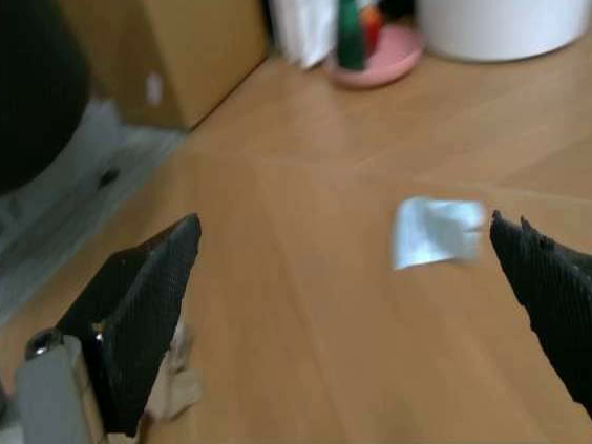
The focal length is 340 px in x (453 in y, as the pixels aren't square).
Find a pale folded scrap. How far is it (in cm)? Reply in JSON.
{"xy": [437, 230], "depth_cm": 41.0}
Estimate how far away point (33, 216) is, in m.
0.556
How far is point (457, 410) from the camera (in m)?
0.297
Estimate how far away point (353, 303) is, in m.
0.383
